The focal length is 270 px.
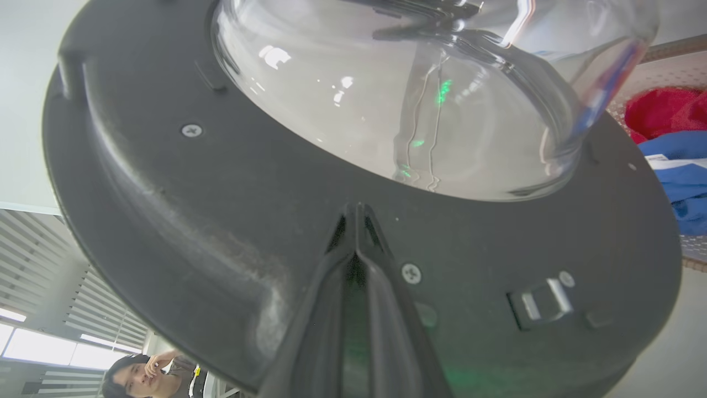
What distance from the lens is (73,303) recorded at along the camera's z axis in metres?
2.02
